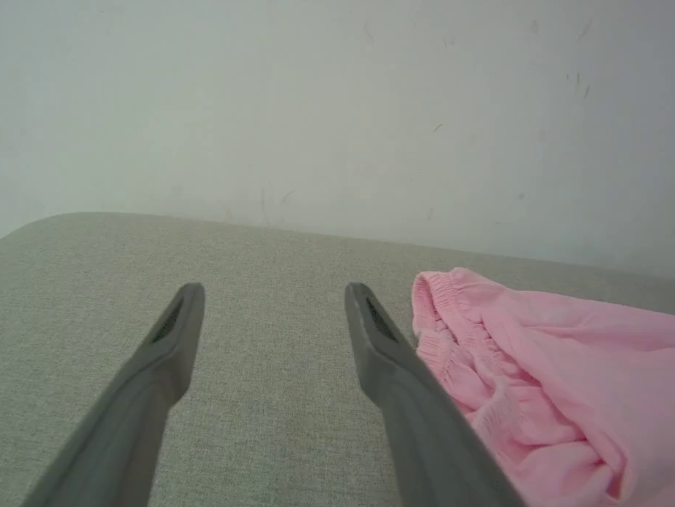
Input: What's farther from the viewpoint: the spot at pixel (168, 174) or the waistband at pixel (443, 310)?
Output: the spot at pixel (168, 174)
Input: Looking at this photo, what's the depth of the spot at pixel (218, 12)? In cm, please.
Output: 43.4 cm
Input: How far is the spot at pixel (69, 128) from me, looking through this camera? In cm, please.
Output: 49.9 cm
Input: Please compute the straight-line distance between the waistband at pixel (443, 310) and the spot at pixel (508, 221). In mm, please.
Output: 370 mm
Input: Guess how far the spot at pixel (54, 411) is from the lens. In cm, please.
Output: 19.0 cm
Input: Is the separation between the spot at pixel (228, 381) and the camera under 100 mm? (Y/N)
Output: N
